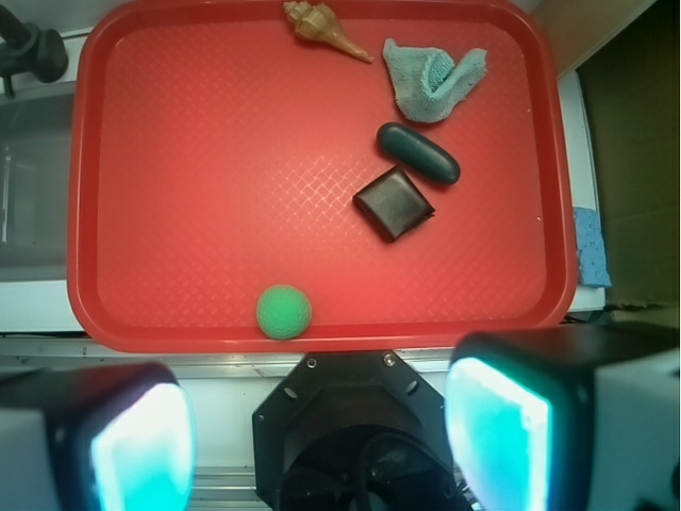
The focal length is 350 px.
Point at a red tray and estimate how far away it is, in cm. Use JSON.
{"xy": [213, 160], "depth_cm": 28.9}
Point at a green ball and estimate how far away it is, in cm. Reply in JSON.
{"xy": [285, 312], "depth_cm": 24.8}
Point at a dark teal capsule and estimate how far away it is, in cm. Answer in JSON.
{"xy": [418, 151], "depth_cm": 27.1}
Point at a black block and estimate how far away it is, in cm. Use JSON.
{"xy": [394, 203], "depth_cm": 26.8}
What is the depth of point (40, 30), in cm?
27.1
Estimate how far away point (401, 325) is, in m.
0.280
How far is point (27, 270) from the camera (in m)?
0.282
